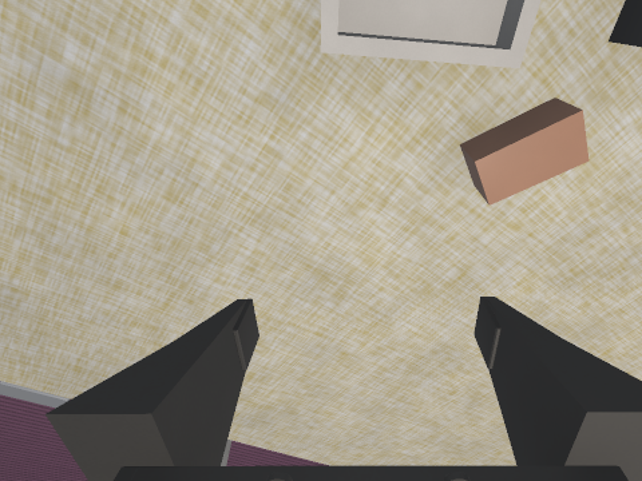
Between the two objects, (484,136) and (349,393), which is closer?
(484,136)

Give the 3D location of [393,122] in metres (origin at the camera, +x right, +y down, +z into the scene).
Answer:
(0.045, -0.072, 0.208)

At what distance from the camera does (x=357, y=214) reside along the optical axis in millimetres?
246

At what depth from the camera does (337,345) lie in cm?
32.9

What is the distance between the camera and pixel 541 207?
0.783 ft

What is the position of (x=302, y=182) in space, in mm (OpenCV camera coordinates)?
(-11, -38, 233)

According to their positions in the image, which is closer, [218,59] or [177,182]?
[218,59]

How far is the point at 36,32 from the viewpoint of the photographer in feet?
0.627

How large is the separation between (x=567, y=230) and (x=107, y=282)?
35.7 cm

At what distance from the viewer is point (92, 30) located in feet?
0.620

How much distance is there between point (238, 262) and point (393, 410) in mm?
264

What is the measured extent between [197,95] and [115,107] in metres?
0.047

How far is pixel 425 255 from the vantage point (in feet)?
0.873

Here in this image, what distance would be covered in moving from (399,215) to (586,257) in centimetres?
16.6

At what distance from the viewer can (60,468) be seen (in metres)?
2.223

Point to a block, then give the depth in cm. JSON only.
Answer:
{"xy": [526, 150], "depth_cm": 18.6}

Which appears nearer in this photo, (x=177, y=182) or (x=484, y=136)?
(x=484, y=136)

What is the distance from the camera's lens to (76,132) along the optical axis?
22.0 cm
